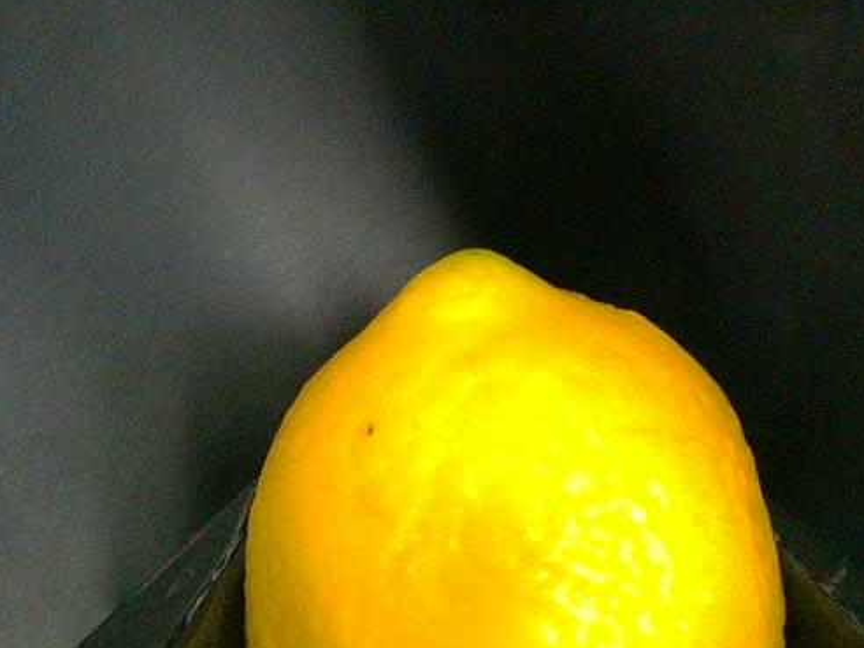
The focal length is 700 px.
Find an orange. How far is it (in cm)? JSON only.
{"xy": [511, 545], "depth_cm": 6.4}
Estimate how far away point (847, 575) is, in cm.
7.5
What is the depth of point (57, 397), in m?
0.122
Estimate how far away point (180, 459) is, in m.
0.126
